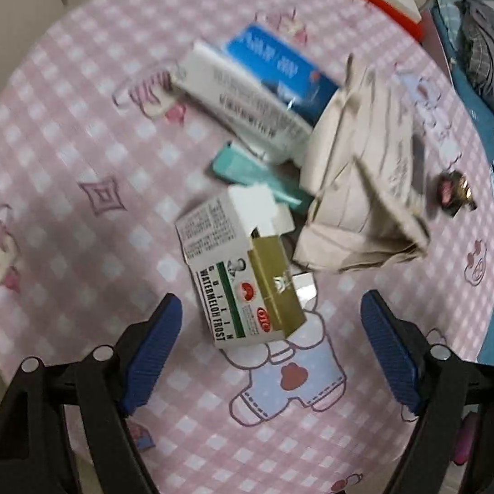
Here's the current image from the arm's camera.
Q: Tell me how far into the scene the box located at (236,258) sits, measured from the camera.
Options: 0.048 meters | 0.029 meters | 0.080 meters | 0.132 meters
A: 0.132 meters
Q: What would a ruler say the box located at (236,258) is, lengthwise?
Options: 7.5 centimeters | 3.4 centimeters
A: 7.5 centimeters
